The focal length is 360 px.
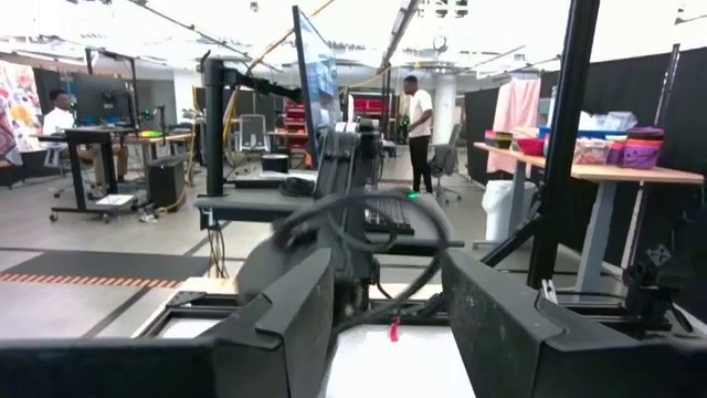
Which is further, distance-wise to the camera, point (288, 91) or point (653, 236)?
point (653, 236)

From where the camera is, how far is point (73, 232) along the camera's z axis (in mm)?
3333

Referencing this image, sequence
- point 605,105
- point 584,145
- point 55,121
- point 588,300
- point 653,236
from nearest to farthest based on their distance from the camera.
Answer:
point 588,300
point 584,145
point 653,236
point 605,105
point 55,121

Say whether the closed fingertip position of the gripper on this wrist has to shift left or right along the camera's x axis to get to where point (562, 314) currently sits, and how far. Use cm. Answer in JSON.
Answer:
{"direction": "right", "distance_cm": 2.9}

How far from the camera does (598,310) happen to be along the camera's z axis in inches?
28.90

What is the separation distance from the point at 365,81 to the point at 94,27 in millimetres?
3767

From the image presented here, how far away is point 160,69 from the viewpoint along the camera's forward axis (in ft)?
16.428

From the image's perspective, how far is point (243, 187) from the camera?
1.162 m

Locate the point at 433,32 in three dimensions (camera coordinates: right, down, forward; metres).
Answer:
(1.062, -2.343, 4.919)

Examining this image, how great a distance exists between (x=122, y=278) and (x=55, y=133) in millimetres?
2100

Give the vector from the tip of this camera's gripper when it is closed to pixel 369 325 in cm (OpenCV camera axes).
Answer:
(1.4, 21.7, 57.6)

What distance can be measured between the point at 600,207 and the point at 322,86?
1.917m

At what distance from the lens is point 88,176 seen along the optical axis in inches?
163.23

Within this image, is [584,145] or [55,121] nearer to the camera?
[584,145]

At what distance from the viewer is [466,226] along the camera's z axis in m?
3.785

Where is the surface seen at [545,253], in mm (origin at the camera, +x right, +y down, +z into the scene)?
(350, 95, 662)

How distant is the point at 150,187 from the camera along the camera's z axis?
3.804 meters

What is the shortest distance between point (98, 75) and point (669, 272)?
14.414 feet

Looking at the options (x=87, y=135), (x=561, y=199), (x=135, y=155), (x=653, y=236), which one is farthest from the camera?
(x=135, y=155)

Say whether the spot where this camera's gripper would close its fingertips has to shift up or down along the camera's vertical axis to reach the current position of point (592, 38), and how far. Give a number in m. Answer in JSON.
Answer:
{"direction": "up", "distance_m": 0.285}

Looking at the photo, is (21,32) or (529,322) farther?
(21,32)

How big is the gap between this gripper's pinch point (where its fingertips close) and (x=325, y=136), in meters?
0.352

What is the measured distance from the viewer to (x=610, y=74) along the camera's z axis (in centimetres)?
259.5

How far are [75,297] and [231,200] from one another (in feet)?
6.510

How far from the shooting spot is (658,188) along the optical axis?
92.12 inches

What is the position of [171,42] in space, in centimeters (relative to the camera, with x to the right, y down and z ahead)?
(-256.5, -221.4, 491.8)

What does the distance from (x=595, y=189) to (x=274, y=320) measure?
8.861 ft
